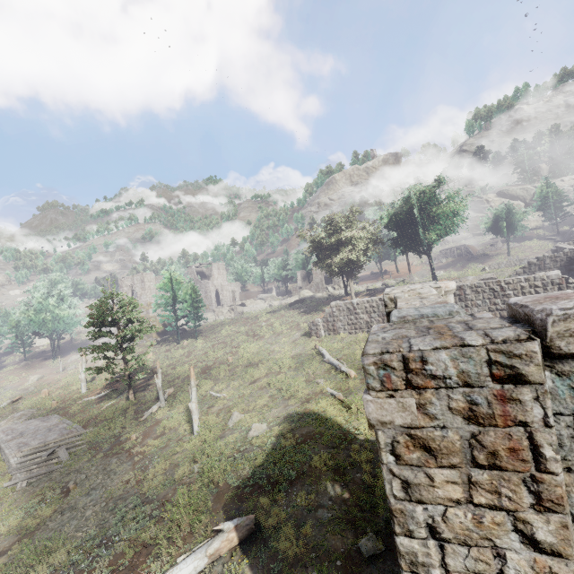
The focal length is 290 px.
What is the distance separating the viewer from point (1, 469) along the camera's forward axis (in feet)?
61.3

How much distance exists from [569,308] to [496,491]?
1.55m

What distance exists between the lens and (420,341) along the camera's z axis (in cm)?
257

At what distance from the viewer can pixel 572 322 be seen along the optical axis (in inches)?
88.2

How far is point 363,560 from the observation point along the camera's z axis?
702cm

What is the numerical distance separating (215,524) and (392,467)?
904cm

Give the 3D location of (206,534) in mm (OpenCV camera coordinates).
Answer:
(-2386, 7345, 8531)

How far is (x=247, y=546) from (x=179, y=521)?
2.65 metres

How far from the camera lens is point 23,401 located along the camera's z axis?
32.3 metres

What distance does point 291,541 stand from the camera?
7863 millimetres

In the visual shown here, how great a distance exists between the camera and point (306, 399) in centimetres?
1595

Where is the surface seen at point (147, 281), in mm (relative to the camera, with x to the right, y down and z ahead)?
(-22080, -923, 45438)

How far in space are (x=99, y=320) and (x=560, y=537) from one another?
25.8 meters

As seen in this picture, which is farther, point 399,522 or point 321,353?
point 321,353

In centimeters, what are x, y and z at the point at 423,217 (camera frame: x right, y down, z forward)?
(1478, -751, 3102)

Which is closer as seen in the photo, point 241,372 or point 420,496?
point 420,496

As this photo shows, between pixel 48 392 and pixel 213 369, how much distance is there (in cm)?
2173

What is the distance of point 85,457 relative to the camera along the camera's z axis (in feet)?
55.4

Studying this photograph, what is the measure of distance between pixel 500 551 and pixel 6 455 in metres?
27.0

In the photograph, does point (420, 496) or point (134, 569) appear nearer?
point (420, 496)

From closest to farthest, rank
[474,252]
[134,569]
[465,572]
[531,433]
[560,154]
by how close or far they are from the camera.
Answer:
[531,433]
[465,572]
[134,569]
[474,252]
[560,154]

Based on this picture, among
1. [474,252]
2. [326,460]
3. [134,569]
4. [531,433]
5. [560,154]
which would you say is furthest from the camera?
[560,154]

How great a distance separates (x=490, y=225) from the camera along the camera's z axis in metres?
49.2
